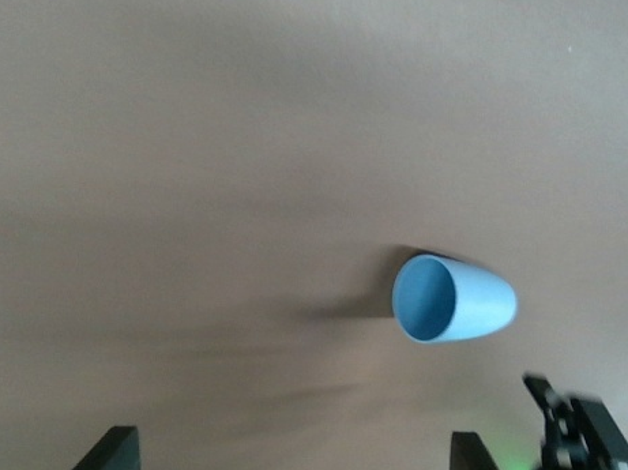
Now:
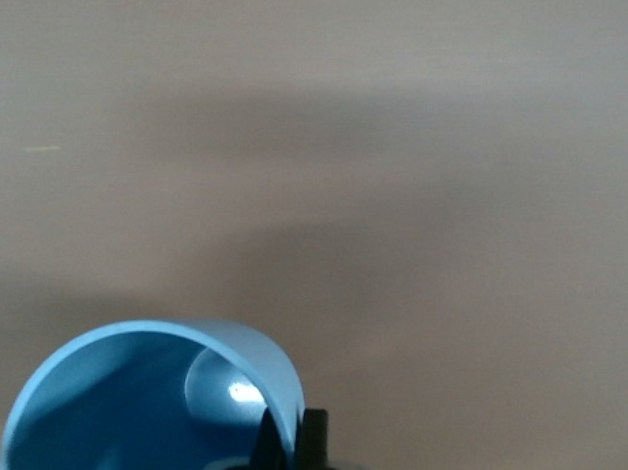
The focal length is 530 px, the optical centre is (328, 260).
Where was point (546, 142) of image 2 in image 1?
[440, 19]
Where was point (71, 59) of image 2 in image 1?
out of view
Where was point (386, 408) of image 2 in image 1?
[247, 212]
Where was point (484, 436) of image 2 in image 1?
[324, 266]
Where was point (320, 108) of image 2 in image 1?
out of view
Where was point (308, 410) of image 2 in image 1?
on the gripper
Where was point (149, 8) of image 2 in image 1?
out of view
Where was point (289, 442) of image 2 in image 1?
on the gripper
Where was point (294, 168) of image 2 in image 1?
out of view
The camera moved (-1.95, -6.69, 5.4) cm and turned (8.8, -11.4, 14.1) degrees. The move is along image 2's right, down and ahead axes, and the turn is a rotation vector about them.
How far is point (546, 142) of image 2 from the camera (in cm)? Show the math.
In image 1: (440, 19)
Lens distortion: small
Corrected for the turn = (440, 19) rotated by (-8.8, 11.4, -14.1) degrees = (491, 69)
Parallax in y = 69 − 142 = -73 px
Pixels from centre = 69 − 260 = -191 px
Depth = (focal length × move down − pixels from centre × move ahead) ÷ parallax = (530 × (-6.69) − (-191) × 5.4) ÷ (-73) = (-3545.7 − (-1031.4)) ÷ (-73) = -2514.3 ÷ (-73) = 34.4 cm
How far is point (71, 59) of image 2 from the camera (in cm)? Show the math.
In image 1: out of view, so can't triangulate
Depth ≈ 23.9 cm
